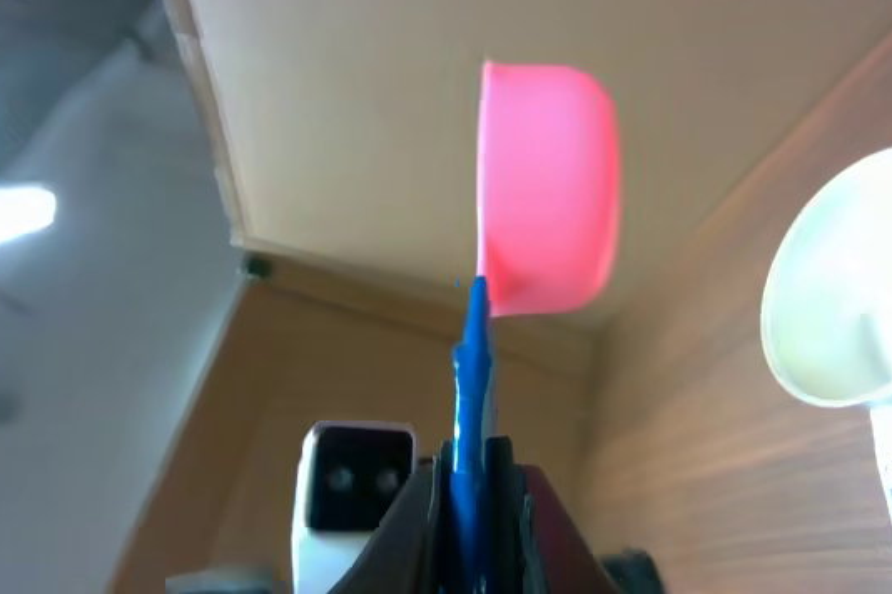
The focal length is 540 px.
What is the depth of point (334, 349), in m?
1.09
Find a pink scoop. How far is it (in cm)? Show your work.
Position in the image: (547, 117)
Edge pixels: (548, 65), (548, 312)
Span in the image = 312 − 65 = 247 px
Actual span ≈ 6.0 cm
Depth = focal length × actual span ÷ span in the image = 540 × 6.0 ÷ 247 = 13.1 cm
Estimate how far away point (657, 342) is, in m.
0.85
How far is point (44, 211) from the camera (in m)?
1.85
